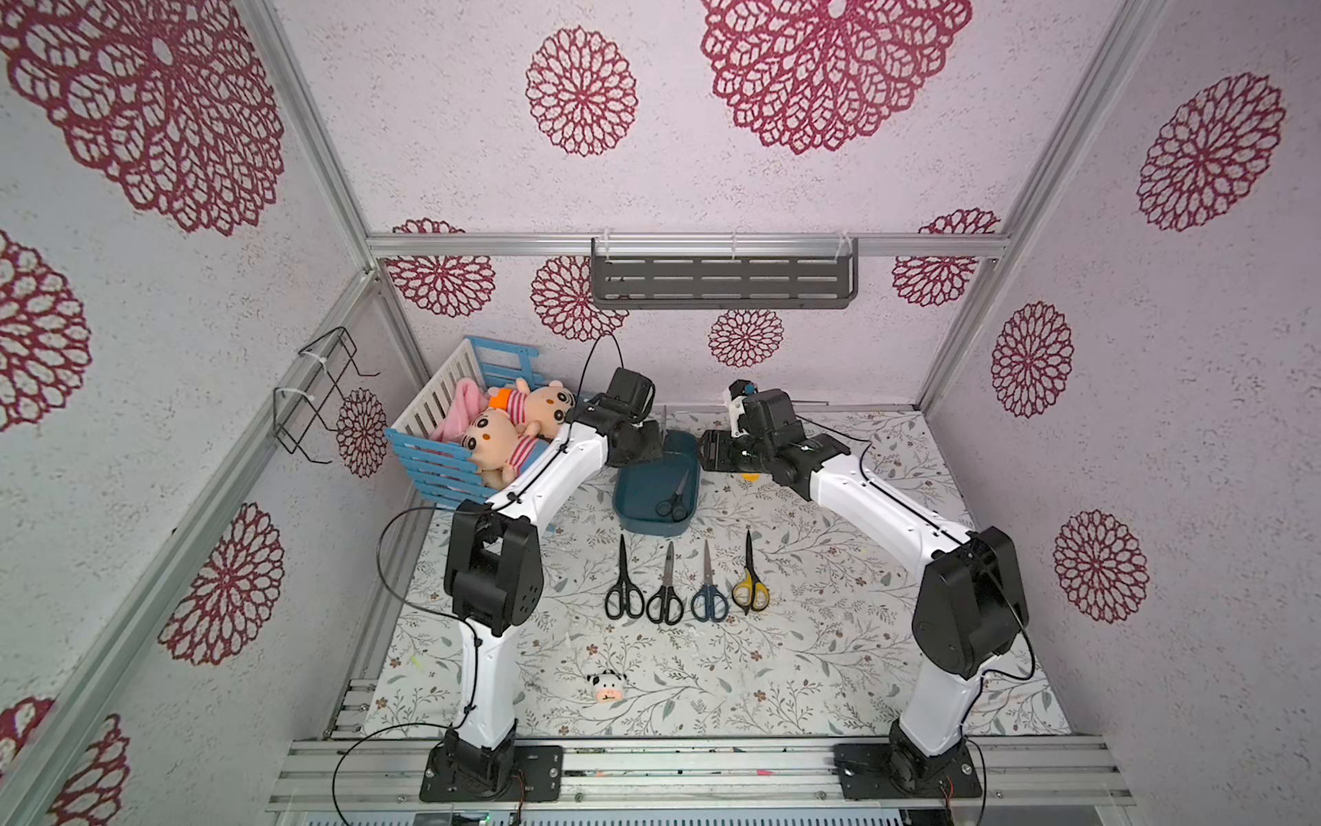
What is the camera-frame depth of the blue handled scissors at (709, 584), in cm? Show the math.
Edges: (709, 548), (709, 619)
Actual size ~ 13.7 cm
Apparent size = 619 - 548 = 71 px
Focal length ~ 510 px
Depth = focal length * actual size / apparent size = 510 * 13.7 / 71 = 98.4 cm
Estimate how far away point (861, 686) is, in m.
0.838
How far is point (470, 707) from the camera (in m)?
0.619
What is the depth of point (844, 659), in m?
0.868
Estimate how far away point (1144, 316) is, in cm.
71.3
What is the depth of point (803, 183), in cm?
89.9
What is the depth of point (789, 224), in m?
0.958
